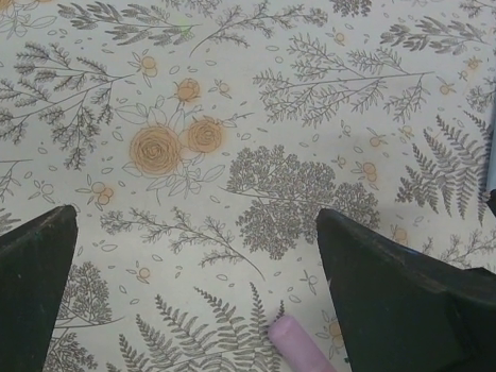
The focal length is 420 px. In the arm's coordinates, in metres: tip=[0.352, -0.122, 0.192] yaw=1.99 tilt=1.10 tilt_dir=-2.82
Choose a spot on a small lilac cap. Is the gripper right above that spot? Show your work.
Small lilac cap: pixel (306, 359)
Spot straight below the gripper: (157, 237)
Offset right in the picture ≈ 0.108 m
Offset up in the picture ≈ -0.087 m
Picture right, in the arm's axes = (cos(yaw), sin(yaw)) = (cos(1.99), sin(1.99)) = (-0.407, 0.913)
Picture up, in the arm's axes = (-sin(yaw), cos(yaw)) = (-0.913, -0.407)
Move = offset right * picture right + offset up * picture up = 0.108 * (-0.407, 0.913) + (-0.087) * (-0.913, -0.407) = (0.035, 0.134) m
New position = tip + move = (0.352, -0.122) + (0.035, 0.134) = (0.387, 0.012) m
Length of the move = sqrt(0.035^2 + 0.134^2) = 0.138 m
Lined up (within 0.02 m)? 0.138 >= 0.02, so no
